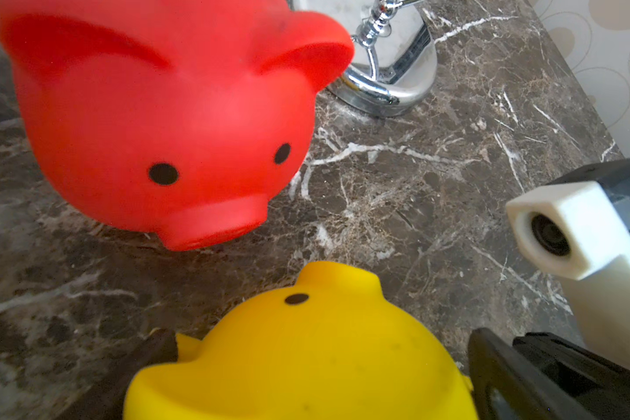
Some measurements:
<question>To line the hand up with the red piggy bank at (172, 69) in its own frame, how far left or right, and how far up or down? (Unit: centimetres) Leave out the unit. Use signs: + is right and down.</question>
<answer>-3.6, -7.8</answer>
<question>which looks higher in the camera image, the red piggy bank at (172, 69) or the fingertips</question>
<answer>the red piggy bank at (172, 69)</answer>
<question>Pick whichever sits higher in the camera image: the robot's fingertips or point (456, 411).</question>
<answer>the robot's fingertips</answer>
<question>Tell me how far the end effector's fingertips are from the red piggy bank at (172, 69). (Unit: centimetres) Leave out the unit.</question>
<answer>8.7</answer>
